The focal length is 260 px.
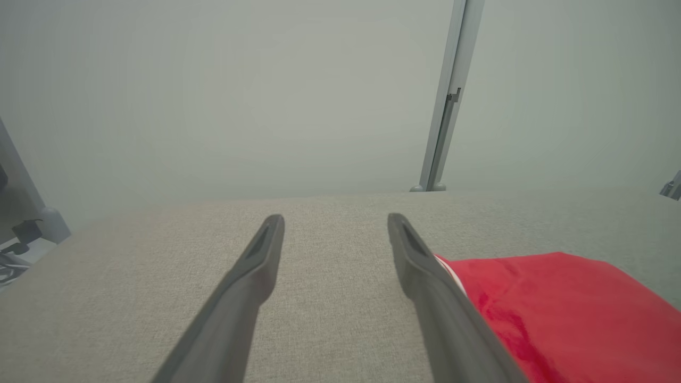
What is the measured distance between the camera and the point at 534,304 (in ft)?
0.64

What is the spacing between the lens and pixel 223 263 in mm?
272

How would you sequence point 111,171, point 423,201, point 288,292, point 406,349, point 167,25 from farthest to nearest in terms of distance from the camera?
point 111,171 > point 167,25 > point 423,201 > point 288,292 > point 406,349

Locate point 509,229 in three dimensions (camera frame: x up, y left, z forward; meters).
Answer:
(-0.036, -0.217, 0.334)

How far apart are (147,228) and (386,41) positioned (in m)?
0.58

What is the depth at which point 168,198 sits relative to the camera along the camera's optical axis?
65.2 cm

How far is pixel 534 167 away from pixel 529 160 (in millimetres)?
36

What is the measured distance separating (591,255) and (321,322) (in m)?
0.32

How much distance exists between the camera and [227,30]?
0.52m

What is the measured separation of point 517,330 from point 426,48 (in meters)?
0.62

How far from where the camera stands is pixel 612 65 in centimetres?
67.7

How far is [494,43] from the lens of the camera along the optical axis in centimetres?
62.1

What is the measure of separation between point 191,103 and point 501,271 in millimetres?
643

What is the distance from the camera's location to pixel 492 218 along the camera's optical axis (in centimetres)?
35.8

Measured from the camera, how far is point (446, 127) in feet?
2.32

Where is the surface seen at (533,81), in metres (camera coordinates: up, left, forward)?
(0.319, -0.511, 0.676)

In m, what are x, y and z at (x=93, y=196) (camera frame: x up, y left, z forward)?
(0.011, 0.612, 0.618)

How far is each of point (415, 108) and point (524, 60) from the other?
0.30 meters

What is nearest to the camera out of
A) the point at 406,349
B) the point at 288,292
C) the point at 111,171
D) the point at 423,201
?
the point at 406,349

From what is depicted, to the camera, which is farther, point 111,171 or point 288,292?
point 111,171

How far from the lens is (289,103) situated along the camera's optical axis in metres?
0.60

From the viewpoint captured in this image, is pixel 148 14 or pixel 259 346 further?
pixel 148 14

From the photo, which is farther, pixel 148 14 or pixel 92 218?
pixel 92 218
